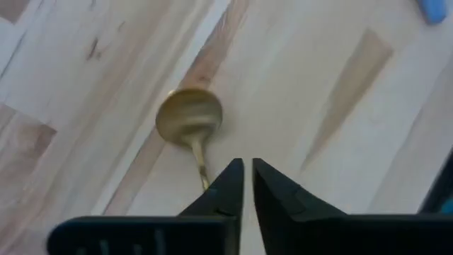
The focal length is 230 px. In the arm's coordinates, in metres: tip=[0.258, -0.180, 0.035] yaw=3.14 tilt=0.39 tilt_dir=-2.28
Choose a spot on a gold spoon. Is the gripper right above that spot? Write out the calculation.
Gold spoon: pixel (189, 118)
Going straight down, the gripper lands at: (226, 154)
Gap right in the picture ≈ -0.025 m
Gap up in the picture ≈ 0.024 m
Picture right, in the arm's axes = (cos(yaw), sin(yaw)) = (cos(3.14), sin(3.14)) = (-1.000, 0.002)
Picture up, in the arm's axes = (-sin(yaw), cos(yaw)) = (-0.002, -1.000)
Move = gap right × picture right + gap up × picture up = -0.025 × (-1.000, 0.002) + 0.024 × (-0.002, -1.000) = (0.025, -0.024) m
Target = tip + move = (0.258, -0.180) + (0.025, -0.024) = (0.283, -0.204) m
Length of the move = √(0.025² + (-0.024)²) = 0.035 m
Lined up (within 0.02 m)? 0.035 ≥ 0.02, so no
